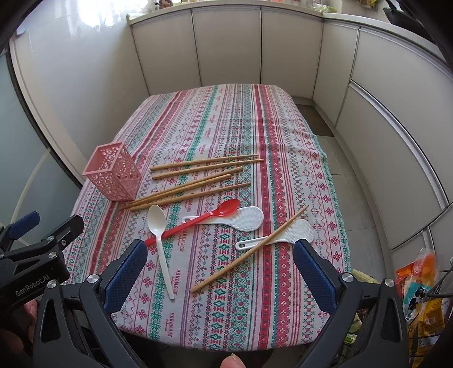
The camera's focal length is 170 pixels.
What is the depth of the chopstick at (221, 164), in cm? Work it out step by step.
Physical size ≈ 23.9 cm
Opposite edges: (152, 177), (260, 158)
Size in the image = √((260 − 152)² + (177 − 158)²) = 110 px
Distance from the camera = focal length × physical size / size in the image = 170 × 23.9 / 110 = 36.9 cm
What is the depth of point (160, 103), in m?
0.585
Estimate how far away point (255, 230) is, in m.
0.280
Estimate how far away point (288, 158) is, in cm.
36.1
